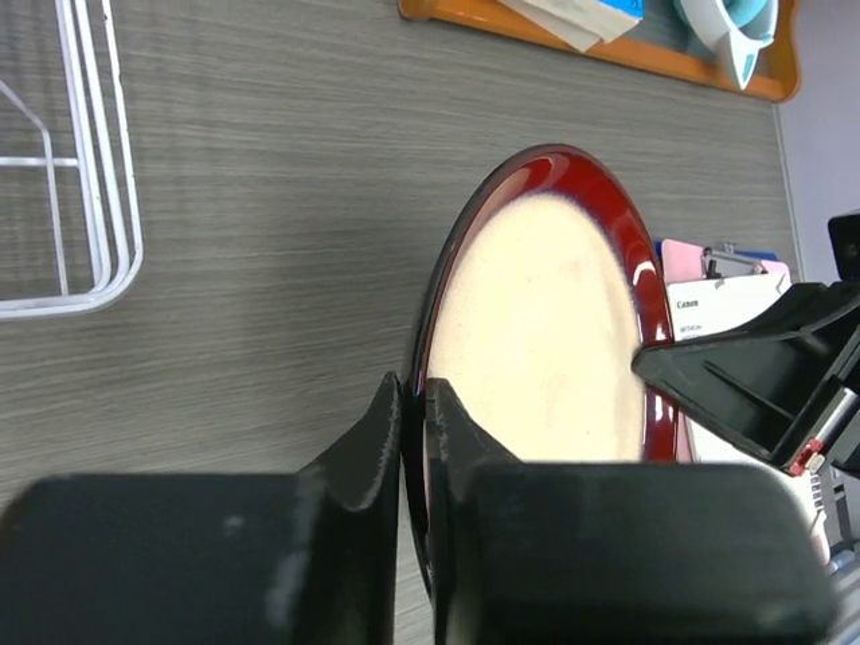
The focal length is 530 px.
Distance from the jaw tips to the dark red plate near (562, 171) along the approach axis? approximately 3.9 in
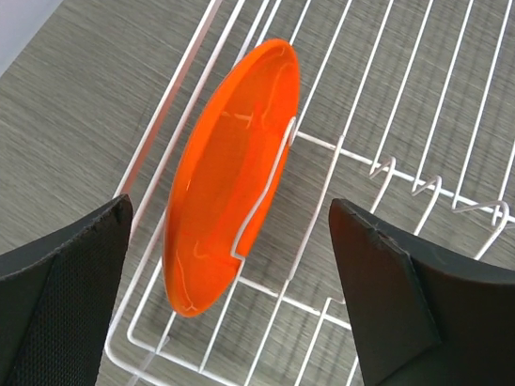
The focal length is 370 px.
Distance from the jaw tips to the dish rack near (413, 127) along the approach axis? approximately 4.8 in
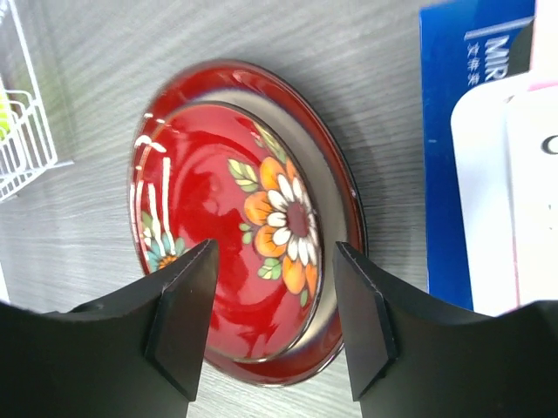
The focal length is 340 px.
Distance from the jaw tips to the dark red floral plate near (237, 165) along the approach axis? approximately 2.5 in
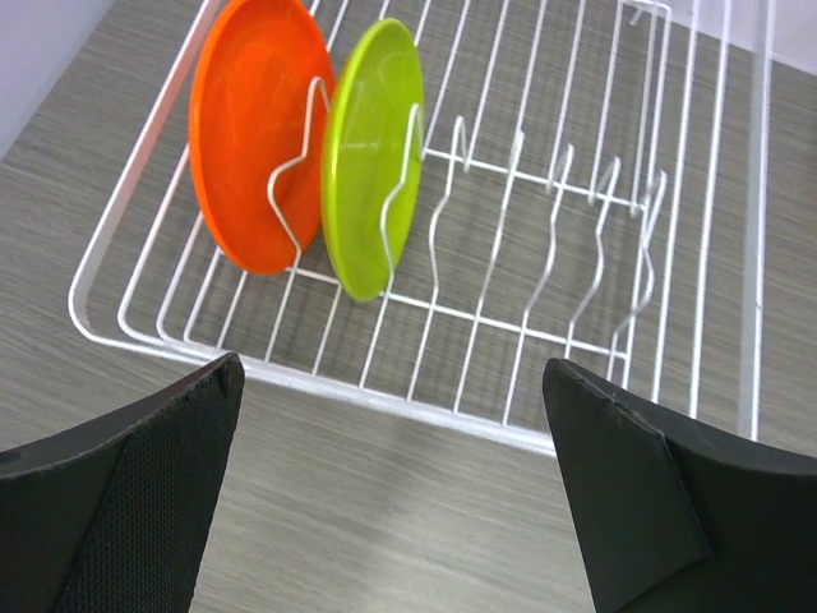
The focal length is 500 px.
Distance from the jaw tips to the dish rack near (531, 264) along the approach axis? approximately 6.7 in
